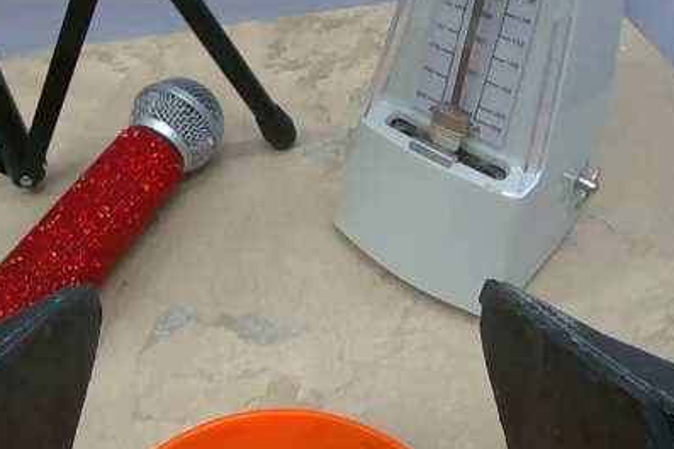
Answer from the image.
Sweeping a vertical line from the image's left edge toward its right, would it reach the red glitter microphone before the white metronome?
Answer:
yes
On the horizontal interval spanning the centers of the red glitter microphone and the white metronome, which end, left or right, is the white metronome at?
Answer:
right
